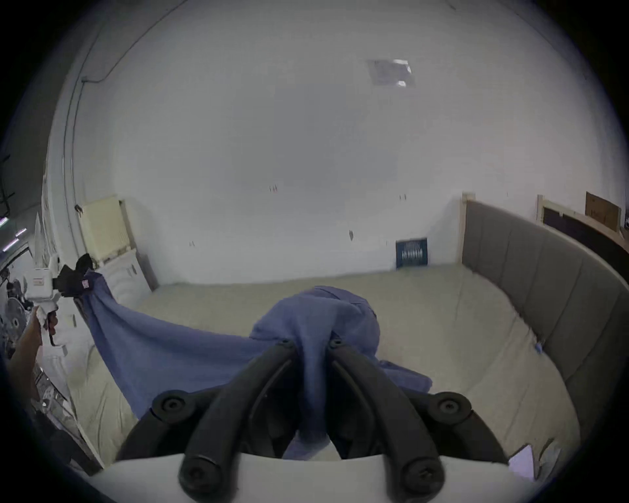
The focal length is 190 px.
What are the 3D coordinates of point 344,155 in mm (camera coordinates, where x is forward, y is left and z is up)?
(754, -134, 433)

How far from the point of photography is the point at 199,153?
2.675ft

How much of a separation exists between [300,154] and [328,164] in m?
0.14

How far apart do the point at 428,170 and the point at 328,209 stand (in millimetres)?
528

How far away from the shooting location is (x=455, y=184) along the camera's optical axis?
2.319ft

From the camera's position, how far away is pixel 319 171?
2.610 ft

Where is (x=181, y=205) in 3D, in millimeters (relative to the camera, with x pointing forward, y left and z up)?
(948, 830, 290)

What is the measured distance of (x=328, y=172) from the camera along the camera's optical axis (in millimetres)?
792

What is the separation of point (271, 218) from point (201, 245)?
522 millimetres

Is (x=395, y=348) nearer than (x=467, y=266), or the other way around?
(x=395, y=348)

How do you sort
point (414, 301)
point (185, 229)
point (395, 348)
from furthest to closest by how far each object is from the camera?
1. point (185, 229)
2. point (414, 301)
3. point (395, 348)

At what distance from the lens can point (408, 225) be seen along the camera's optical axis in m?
0.83

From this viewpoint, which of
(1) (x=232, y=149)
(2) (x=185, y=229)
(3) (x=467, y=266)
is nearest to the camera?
(3) (x=467, y=266)

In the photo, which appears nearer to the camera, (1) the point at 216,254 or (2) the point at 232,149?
(2) the point at 232,149

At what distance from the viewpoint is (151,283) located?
119.1 cm

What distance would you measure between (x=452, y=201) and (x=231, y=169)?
3.714ft

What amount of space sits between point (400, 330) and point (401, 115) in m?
0.89

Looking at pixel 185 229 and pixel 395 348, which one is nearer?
pixel 395 348

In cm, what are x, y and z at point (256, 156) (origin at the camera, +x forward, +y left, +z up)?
(79.9, 28.4, 46.4)

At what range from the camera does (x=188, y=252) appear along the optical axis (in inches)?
41.97

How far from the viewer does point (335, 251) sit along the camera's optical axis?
3.053ft

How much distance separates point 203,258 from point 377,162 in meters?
1.14

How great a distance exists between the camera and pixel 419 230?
0.83m
